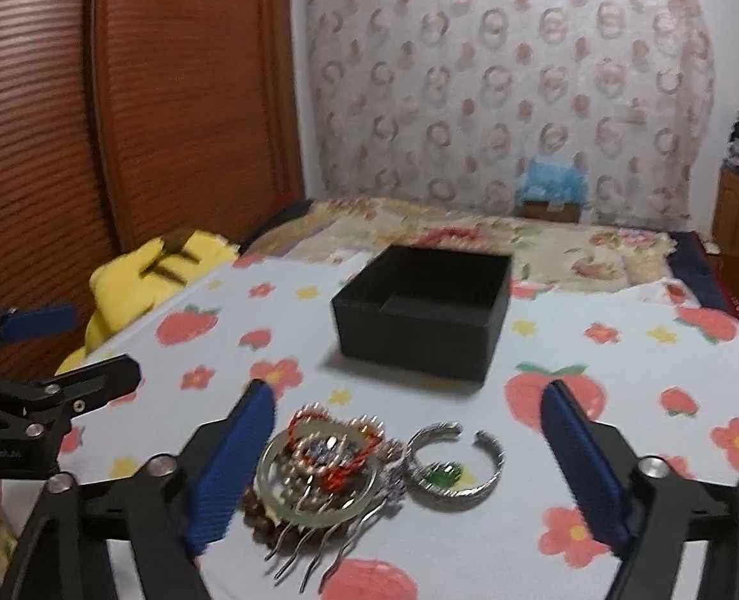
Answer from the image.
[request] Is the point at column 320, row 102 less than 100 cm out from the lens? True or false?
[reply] false
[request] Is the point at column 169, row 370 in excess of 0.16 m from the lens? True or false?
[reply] true
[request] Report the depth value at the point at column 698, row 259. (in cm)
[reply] 94.9 cm
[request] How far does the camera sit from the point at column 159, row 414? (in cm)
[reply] 29.5 cm
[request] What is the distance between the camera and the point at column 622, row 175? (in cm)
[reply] 169.6 cm
